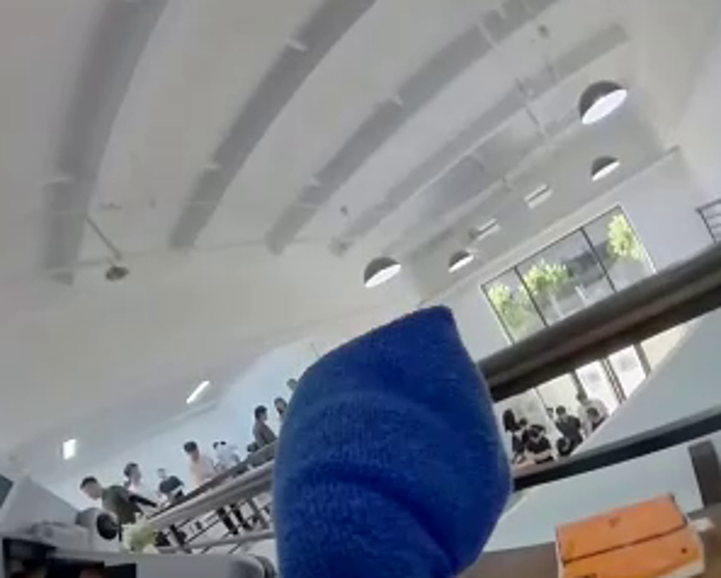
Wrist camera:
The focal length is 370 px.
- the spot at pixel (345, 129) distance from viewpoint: 14.2 feet
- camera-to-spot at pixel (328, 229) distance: 19.6 feet
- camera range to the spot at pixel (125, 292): 12.9 feet
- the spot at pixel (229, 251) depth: 16.9 feet
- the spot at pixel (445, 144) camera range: 17.4 feet
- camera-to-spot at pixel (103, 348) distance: 11.5 feet
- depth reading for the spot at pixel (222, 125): 11.2 feet
